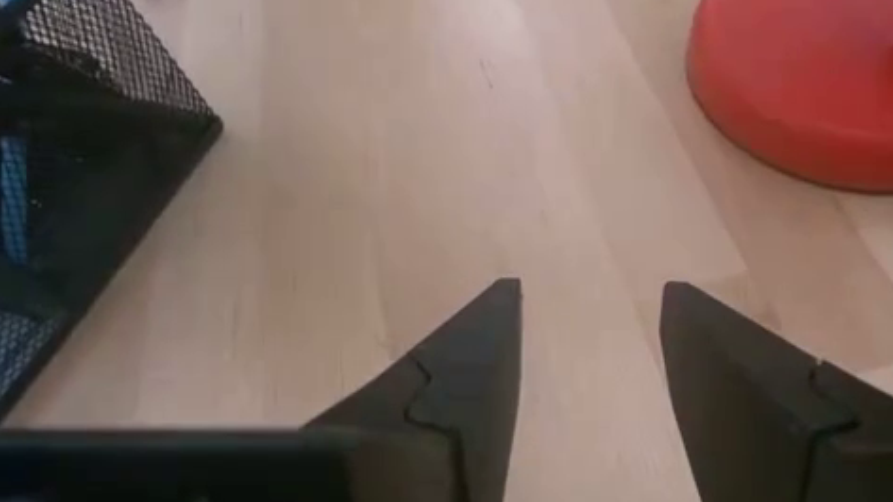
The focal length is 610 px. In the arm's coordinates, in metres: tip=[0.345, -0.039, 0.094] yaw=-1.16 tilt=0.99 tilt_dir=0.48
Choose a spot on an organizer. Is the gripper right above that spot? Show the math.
Organizer: pixel (67, 48)
Going straight down, the gripper lands at: (605, 465)
Gap right in the picture ~ -0.193 m
Gap up in the picture ~ 0.135 m
Picture right, in the arm's axes = (cos(yaw), sin(yaw)) = (cos(-1.16), sin(-1.16)) = (0.399, -0.917)
Picture up, in the arm's axes = (-sin(yaw), cos(yaw)) = (0.917, 0.399)
Move = gap right * picture right + gap up * picture up = -0.193 * (0.399, -0.917) + 0.135 * (0.917, 0.399) = (0.047, 0.231) m
New position = tip + move = (0.345, -0.039) + (0.047, 0.231) = (0.392, 0.192) m
Length of the move = sqrt(0.047**2 + 0.231**2) = 0.236 m
Lined up (within 0.02 m)? 0.236 >= 0.02, so no
